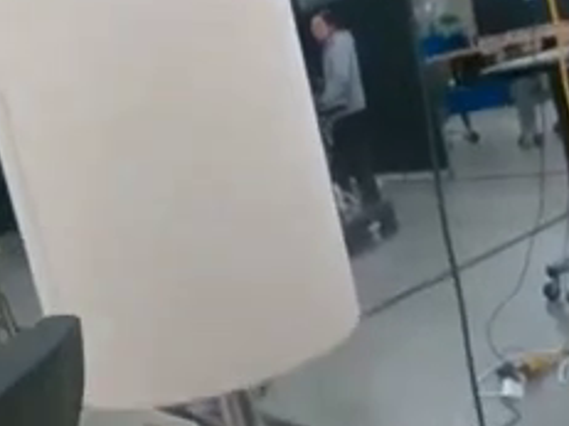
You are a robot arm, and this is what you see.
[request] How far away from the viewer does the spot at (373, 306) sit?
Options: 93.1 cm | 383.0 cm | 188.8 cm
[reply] 383.0 cm
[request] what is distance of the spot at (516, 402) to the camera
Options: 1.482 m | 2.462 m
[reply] 2.462 m
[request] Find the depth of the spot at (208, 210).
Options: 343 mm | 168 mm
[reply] 343 mm
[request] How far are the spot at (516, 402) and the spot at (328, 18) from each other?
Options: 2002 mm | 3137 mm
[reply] 3137 mm
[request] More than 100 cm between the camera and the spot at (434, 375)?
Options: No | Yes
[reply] Yes
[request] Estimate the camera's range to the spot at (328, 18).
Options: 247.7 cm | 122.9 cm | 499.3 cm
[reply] 499.3 cm
